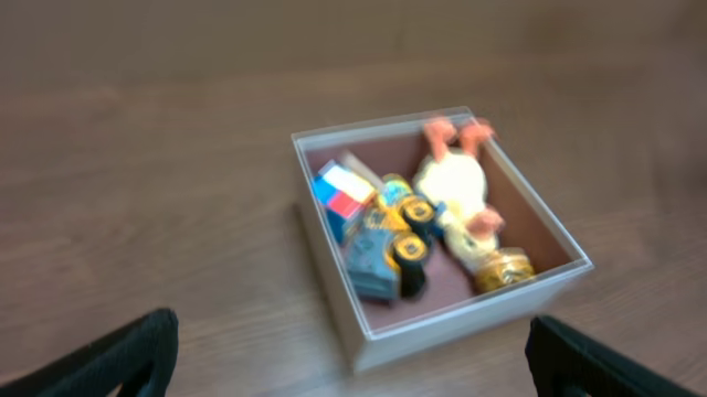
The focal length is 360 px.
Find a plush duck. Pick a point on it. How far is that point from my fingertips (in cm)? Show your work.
Where the fingertips would meet: pixel (350, 326), depth ≈ 9.5 cm
Plush duck: pixel (450, 178), depth ≈ 35.5 cm
Forward = object depth − fingertip depth = 35.5 − 9.5 = 26.0 cm
Right of the fingertips ≈ 9.6 cm
Down from the fingertips ≈ -5.5 cm
Straight-line distance = √(forward² + right² + down²) = √(26.0² + 9.6² + (-5.5)²) = 28.3 cm
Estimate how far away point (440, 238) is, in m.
0.386
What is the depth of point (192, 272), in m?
0.335
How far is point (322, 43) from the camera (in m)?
0.545
